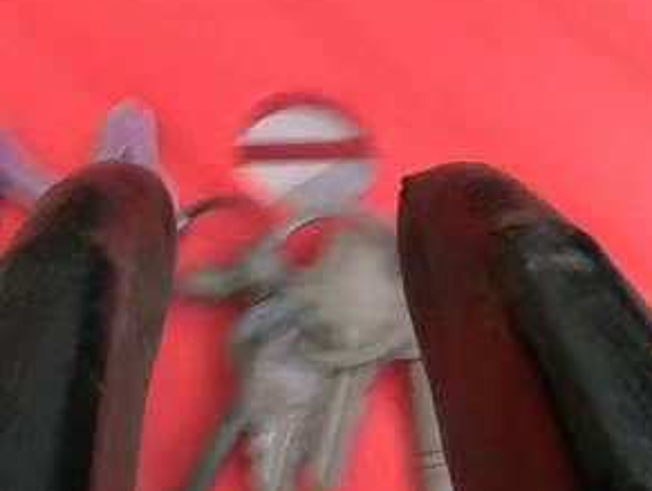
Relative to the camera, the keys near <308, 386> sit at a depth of 185 millimetres.
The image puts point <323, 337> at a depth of 189 millimetres.
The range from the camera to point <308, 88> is 213 millimetres.
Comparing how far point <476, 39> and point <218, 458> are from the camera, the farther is point <476, 39>.
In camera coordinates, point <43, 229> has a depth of 75 millimetres.
